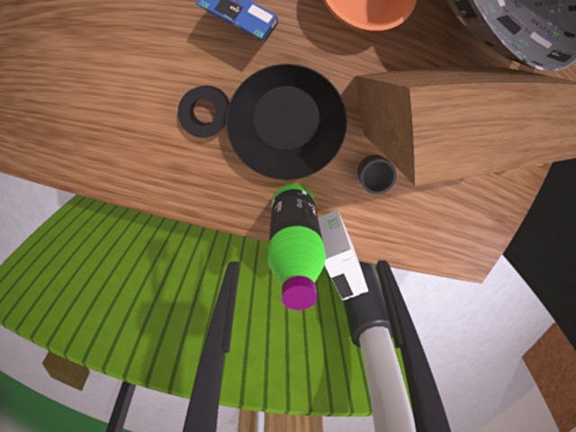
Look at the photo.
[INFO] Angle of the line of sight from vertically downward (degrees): 30
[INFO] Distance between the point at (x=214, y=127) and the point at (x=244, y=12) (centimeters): 13.6
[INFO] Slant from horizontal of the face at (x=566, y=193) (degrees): 90
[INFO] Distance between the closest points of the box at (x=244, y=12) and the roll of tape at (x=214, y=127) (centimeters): 7.3
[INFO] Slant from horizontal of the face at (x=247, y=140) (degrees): 53
